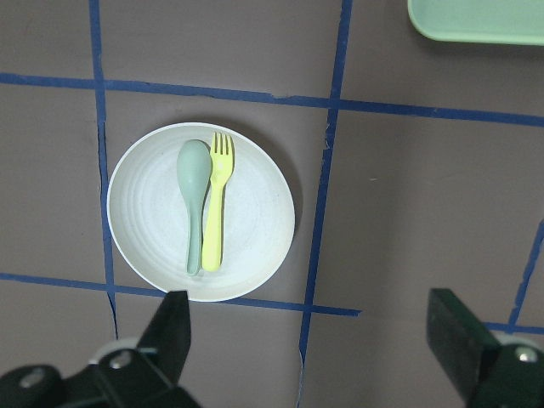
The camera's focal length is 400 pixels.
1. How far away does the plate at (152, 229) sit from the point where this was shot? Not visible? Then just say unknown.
17.7 inches.
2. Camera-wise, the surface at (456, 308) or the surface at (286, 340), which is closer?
The surface at (456, 308).
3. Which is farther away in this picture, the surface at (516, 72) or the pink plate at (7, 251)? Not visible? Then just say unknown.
unknown
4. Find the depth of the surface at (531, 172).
16.1 inches.
